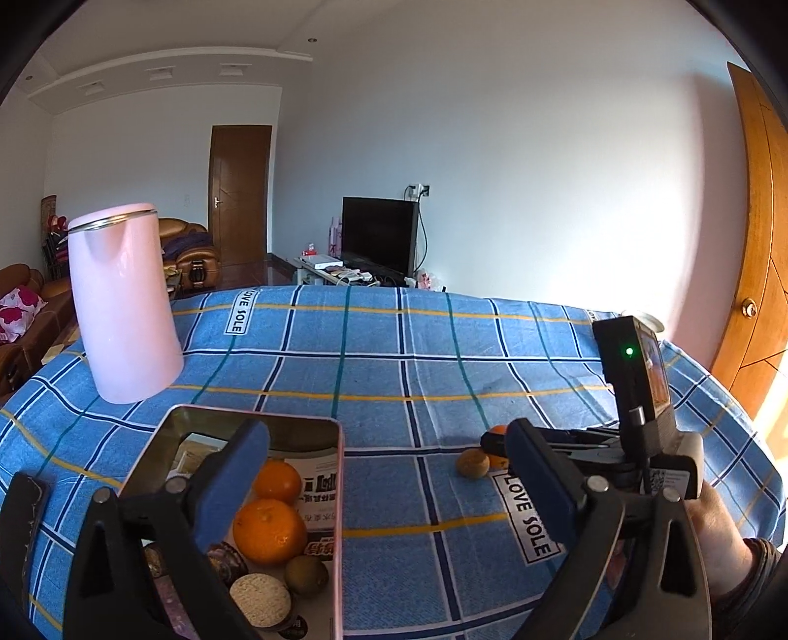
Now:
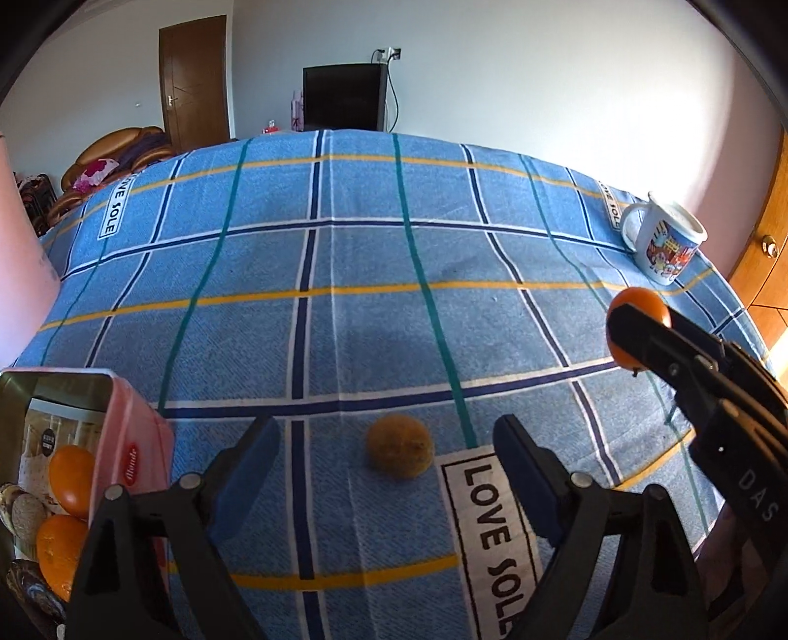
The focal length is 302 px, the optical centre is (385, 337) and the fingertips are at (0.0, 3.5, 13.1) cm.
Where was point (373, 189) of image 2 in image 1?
[437, 336]
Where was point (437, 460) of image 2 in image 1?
[489, 473]
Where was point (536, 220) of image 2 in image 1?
[540, 350]
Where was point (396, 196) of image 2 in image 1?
[451, 341]
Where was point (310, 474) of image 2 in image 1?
[430, 479]
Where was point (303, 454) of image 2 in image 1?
[425, 471]
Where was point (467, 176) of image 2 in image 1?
[494, 325]
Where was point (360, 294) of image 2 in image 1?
[440, 400]
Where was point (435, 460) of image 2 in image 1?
[489, 473]
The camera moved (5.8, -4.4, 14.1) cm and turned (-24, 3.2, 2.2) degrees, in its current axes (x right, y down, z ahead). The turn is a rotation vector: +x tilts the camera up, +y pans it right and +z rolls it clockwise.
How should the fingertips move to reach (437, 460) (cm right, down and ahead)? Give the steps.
Match in image 1: (489, 473)
Lens distortion: too large to triangulate
Depth ≈ 12.3 cm
Right of the camera ≈ 2.3 cm
Down from the camera ≈ 5.4 cm
Offset = (right, down, depth) - fingertips = (2.3, 5.4, 12.3) - (0.0, 3.5, 13.1) = (2.3, 1.9, -0.8) cm
Would closing now pinch that exact spot? maybe
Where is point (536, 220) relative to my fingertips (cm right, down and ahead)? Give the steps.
Match in image 1: (540, 350)
Lens distortion: too large to triangulate
Depth ≈ 27.0 cm
Right of the camera ≈ 15.8 cm
Down from the camera ≈ -12.2 cm
Offset = (right, down, depth) - fingertips = (15.8, -12.2, 27.0) - (0.0, 3.5, 13.1) = (15.8, -15.7, 13.9) cm
Would closing now pinch that exact spot? no
